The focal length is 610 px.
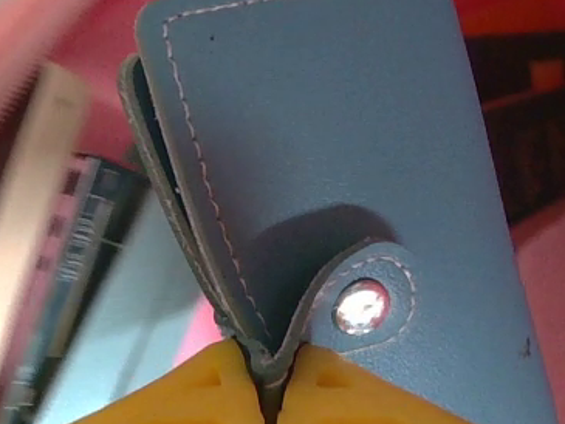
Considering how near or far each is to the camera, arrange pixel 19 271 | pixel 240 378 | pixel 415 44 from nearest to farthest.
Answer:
pixel 240 378 < pixel 415 44 < pixel 19 271

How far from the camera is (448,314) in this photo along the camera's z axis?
10.9cm

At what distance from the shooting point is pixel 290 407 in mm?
75

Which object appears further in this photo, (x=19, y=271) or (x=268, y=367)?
(x=19, y=271)

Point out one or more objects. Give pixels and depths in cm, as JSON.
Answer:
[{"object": "blue leather wallet", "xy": [350, 157], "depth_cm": 9.9}]

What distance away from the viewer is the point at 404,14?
10.2 centimetres

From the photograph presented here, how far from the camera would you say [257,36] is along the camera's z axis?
90 millimetres

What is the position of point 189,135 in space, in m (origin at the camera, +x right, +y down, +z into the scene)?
(-0.013, -0.011, 0.087)

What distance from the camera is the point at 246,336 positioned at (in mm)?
92

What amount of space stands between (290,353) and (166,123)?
0.121 feet

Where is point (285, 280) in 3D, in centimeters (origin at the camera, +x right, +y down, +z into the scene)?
(0.0, 1.0, 9.4)

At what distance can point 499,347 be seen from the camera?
0.376 feet

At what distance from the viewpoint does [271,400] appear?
7.9 cm

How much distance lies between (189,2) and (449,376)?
76mm

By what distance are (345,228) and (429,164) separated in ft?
0.065

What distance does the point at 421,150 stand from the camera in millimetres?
105

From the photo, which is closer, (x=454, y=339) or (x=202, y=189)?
(x=202, y=189)

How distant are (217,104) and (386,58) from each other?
0.102 feet
